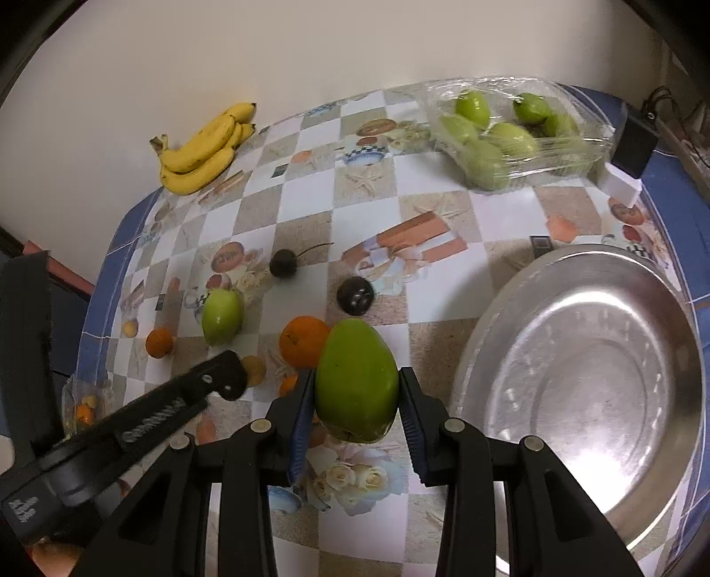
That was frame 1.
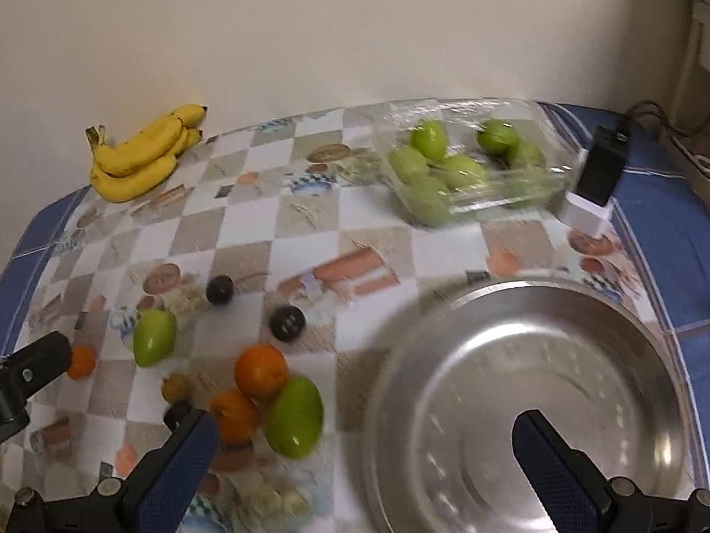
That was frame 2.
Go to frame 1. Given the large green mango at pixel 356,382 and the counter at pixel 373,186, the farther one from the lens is the counter.
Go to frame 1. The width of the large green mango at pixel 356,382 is 0.034 meters.
